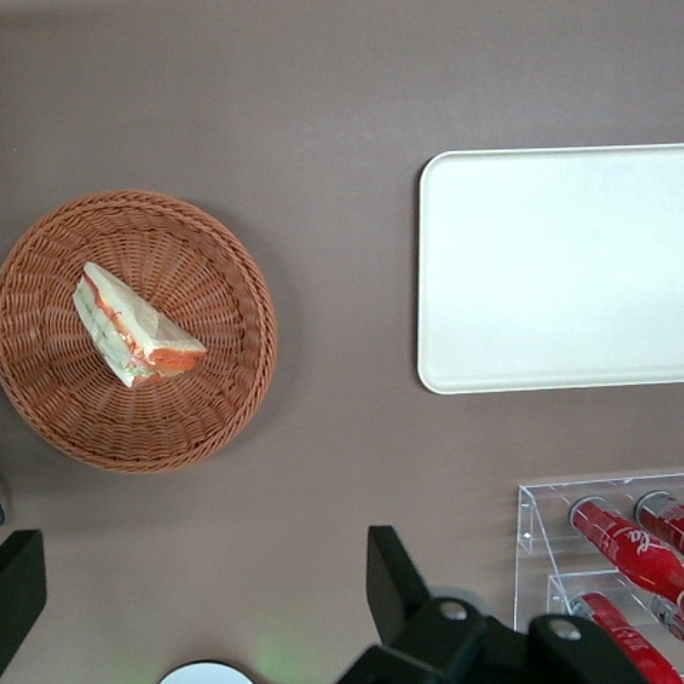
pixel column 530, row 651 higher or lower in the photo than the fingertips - lower
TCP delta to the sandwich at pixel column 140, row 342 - 11.0 centimetres left, 0.3 centimetres up, 33.8 centimetres forward
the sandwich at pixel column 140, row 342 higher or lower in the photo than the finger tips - higher
